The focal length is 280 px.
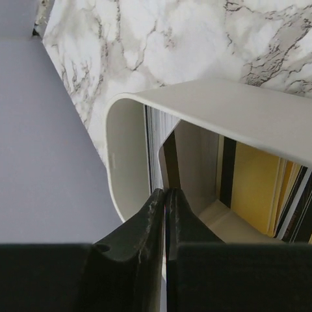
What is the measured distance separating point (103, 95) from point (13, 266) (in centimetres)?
29.5

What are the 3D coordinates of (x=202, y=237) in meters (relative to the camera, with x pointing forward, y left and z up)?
(0.082, -0.014, -0.024)

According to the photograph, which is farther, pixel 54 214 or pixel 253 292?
pixel 54 214

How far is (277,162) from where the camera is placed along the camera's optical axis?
168mm

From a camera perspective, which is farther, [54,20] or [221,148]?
[54,20]

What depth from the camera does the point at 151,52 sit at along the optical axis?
238mm

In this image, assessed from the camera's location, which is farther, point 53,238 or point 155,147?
point 53,238

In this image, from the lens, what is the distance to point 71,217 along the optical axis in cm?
37.8

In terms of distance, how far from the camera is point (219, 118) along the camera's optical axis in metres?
0.119

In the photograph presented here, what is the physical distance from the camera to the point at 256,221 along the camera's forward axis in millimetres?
194

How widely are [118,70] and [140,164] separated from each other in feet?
0.409

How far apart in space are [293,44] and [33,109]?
13.70 inches

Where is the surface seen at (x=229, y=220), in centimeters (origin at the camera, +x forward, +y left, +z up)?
(20.5, -5.5, -4.8)

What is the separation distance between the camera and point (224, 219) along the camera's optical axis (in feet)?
0.674

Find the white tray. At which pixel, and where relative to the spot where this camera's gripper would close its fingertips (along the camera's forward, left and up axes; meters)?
[294,124], offset (-0.035, -0.052, 0.034)

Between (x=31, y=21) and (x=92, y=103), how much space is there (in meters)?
0.170

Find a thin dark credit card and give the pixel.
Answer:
(169, 159)

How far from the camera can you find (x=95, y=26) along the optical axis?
285 mm

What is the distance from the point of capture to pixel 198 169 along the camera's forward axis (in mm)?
196
